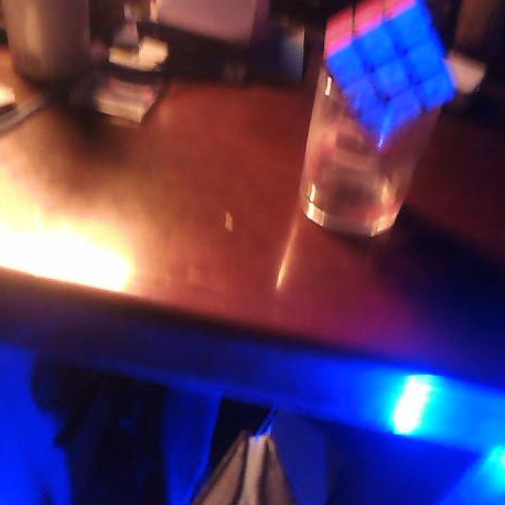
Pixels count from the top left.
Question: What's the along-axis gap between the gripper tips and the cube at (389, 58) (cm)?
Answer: I'd say 22.8 centimetres.

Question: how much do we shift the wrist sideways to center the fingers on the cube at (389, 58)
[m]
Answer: About 0.054 metres to the right, I think.

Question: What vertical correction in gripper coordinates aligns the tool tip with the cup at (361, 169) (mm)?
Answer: Go 33 millimetres down.

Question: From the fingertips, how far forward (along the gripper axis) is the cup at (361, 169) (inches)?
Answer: 9.1 inches or so.

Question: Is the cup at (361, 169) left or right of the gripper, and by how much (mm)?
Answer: Just about 42 millimetres to the right.

